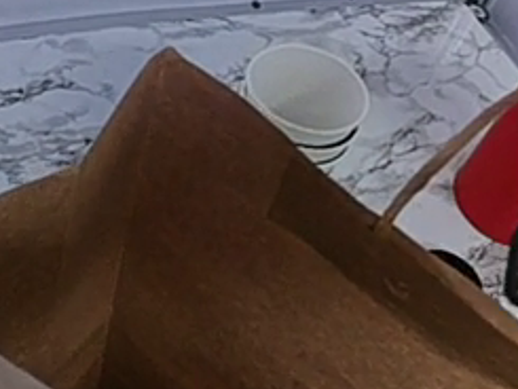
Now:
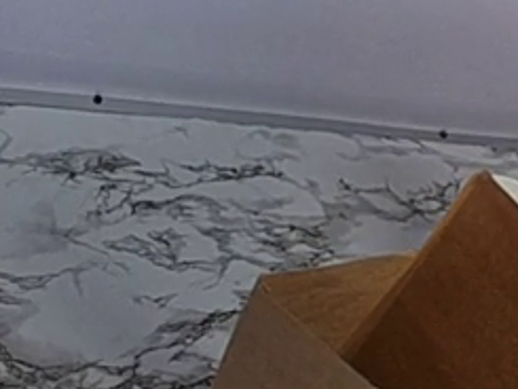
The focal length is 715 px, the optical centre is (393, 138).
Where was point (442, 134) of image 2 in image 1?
[254, 4]
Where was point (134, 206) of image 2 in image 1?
out of view
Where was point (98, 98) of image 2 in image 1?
out of view
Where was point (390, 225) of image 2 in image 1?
hidden
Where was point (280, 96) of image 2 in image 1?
out of view
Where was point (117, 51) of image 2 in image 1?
out of view
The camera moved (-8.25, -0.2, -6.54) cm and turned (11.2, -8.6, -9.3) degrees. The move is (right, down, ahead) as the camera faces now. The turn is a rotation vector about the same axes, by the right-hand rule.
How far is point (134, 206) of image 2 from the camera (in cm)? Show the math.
Match in image 1: out of view, so can't triangulate
Depth by eye ≈ 59.0 cm
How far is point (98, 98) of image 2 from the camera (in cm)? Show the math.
Match in image 1: out of view, so can't triangulate
Depth by eye ≈ 68.4 cm
